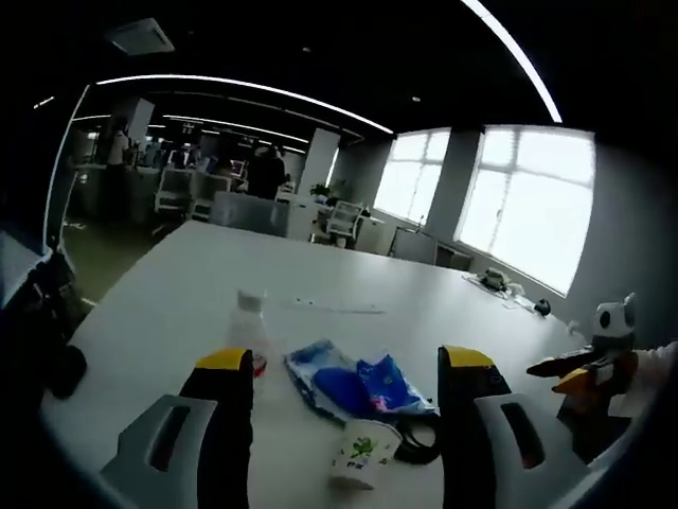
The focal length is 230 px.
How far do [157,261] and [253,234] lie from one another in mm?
541

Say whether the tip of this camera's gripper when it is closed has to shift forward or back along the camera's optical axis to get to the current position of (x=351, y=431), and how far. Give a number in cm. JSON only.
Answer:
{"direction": "forward", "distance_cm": 7.9}

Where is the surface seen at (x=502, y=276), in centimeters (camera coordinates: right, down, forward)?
(121.9, 18.7, 142.2)

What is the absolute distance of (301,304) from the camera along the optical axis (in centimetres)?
55.2

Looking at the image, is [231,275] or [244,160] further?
[244,160]

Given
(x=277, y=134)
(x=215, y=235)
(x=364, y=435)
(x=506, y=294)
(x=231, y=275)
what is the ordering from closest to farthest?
(x=364, y=435) < (x=231, y=275) < (x=215, y=235) < (x=506, y=294) < (x=277, y=134)

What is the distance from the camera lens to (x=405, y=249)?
1636mm

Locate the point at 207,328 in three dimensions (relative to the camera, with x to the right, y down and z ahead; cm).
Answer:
(-26.0, 14.3, 34.5)

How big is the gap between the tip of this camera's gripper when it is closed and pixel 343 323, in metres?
0.42

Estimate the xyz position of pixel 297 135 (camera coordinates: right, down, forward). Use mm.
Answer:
(-1309, -3158, 5382)

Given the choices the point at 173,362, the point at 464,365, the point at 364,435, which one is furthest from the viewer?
the point at 173,362

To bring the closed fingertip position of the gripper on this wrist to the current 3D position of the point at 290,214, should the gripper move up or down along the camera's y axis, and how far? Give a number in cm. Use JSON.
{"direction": "up", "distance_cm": 25.6}

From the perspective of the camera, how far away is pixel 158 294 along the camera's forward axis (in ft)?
1.18

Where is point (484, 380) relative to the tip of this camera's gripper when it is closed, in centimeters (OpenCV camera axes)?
(5.3, -0.4, -6.4)

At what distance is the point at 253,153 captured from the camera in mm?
2842

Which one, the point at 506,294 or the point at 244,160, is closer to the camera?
the point at 506,294

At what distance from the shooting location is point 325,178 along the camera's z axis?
578.8 centimetres

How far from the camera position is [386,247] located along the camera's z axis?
399.8 centimetres

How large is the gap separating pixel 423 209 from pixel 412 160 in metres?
1.09

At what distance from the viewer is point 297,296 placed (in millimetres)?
584

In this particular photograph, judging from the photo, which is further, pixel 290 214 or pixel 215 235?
pixel 290 214

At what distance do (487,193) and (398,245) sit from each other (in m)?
1.81

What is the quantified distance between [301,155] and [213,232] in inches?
214.34

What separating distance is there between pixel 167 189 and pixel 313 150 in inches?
161.76

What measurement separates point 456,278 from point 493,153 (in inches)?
86.75

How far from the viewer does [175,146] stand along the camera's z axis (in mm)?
2369

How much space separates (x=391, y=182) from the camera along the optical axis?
4.40 metres
